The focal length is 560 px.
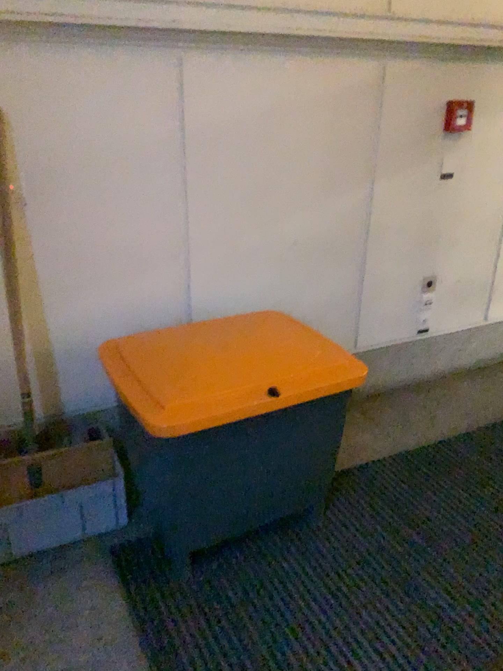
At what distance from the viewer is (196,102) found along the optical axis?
2055mm

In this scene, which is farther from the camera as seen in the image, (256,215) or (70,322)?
(256,215)

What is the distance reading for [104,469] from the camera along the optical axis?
211 cm

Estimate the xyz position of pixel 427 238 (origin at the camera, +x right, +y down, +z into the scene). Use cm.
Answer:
(90, -46, 284)

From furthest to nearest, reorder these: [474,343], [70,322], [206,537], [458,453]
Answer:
[474,343]
[458,453]
[70,322]
[206,537]

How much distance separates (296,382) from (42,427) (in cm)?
103

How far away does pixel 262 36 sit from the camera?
2.05 m

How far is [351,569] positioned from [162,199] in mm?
1517

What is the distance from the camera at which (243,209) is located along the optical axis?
2314mm

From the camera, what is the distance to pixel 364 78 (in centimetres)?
234

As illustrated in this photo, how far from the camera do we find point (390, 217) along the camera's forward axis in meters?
2.68

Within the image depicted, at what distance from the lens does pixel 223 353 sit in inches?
73.5

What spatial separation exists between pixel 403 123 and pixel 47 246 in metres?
1.64

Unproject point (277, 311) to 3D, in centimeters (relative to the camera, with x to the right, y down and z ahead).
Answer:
(12, -7, 254)

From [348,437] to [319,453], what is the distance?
2.53ft

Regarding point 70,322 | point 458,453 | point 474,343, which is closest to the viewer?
point 70,322

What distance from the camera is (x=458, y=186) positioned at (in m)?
2.81

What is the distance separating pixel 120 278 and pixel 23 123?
635 mm

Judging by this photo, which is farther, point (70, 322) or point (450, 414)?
point (450, 414)

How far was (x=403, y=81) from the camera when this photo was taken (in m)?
2.43

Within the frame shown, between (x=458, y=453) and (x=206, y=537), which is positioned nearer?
(x=206, y=537)

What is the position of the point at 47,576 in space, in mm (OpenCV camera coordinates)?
(-690, 842, 1887)

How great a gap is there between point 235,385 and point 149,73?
1.13 m
